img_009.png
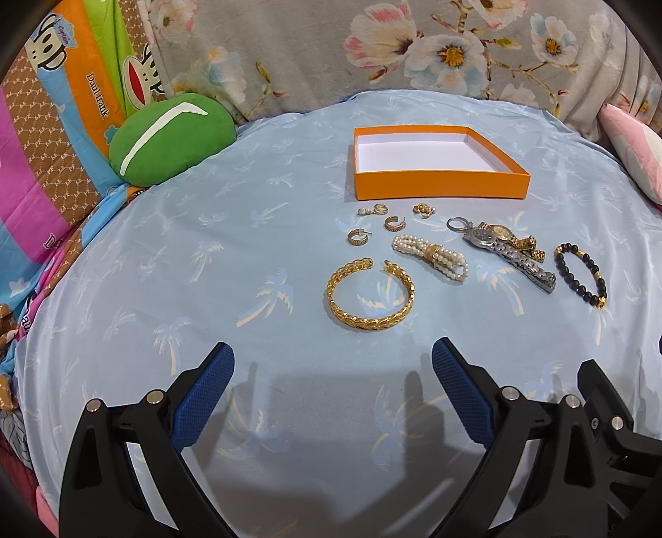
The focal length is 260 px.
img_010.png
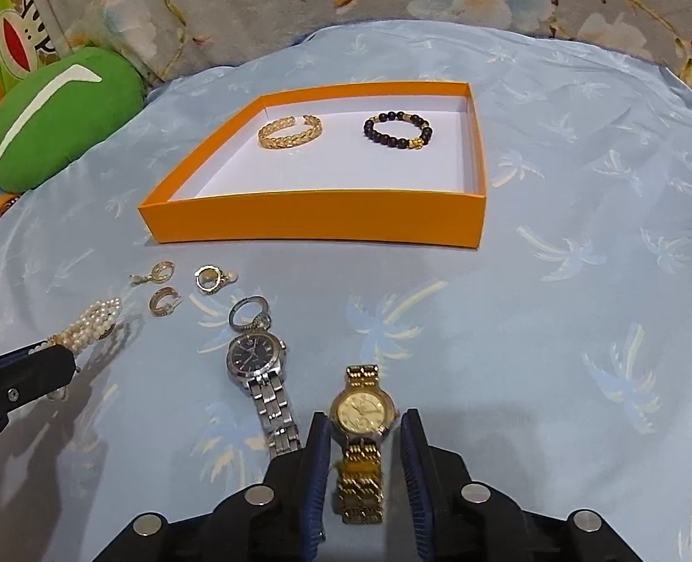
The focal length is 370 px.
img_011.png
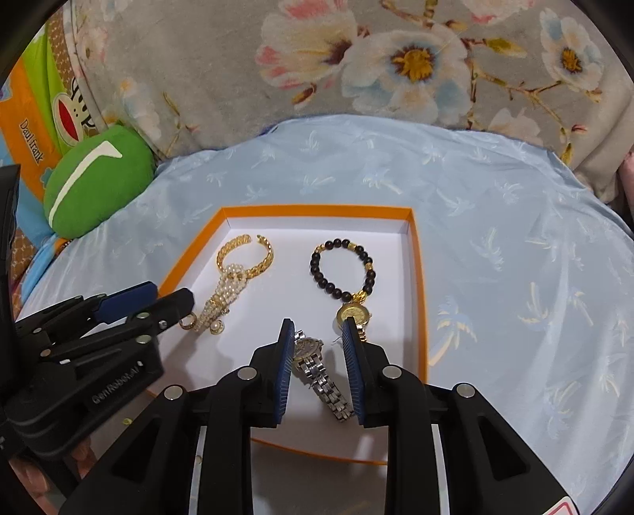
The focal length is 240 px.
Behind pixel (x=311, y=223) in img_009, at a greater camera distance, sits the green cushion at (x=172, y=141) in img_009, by 23.2cm.
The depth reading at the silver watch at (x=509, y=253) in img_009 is 16.9cm.
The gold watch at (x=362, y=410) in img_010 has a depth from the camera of 12.2cm.
